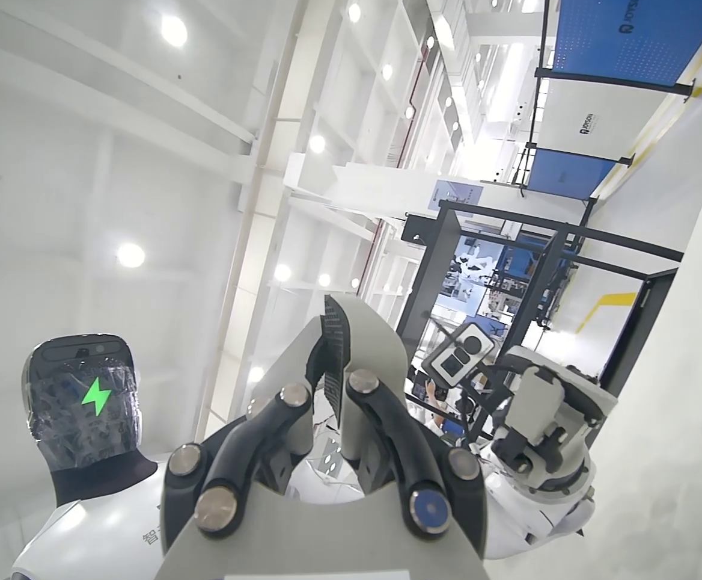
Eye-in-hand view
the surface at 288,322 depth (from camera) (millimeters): 4361
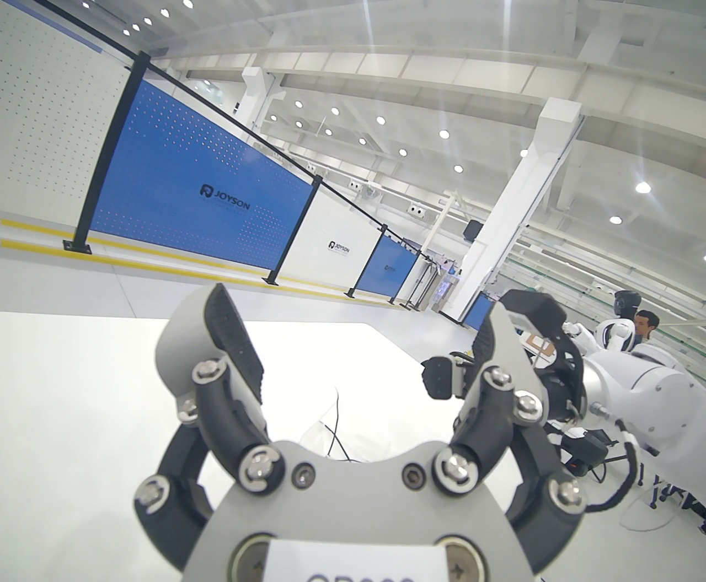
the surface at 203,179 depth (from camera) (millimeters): 1787
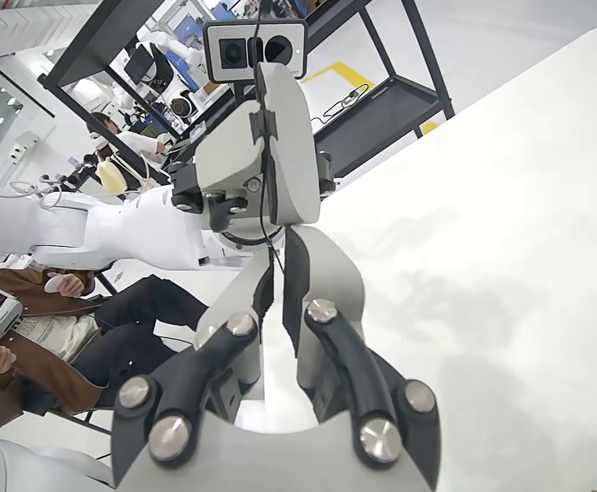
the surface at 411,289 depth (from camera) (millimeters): 303
